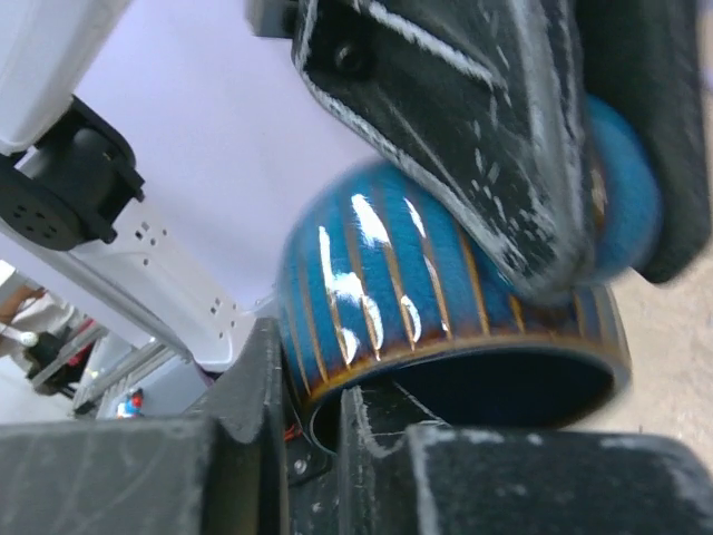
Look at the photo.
Prompt: Point 41,368 is further than point 332,23 by how much?
a. 27 inches
b. 54 inches
Response: b

Prompt: Measure the straight-line distance from point 426,161 to point 114,190.
a. 7 inches
b. 28 inches
c. 57 inches
d. 13 inches
Response: d

Prompt: What's the camera depth reading for point 426,161?
a. 4 inches
b. 2 inches
c. 6 inches
d. 9 inches
Response: a

Prompt: Along the viewing direction, how far away is point 114,190?
a. 14 inches
b. 8 inches
c. 4 inches
Response: a

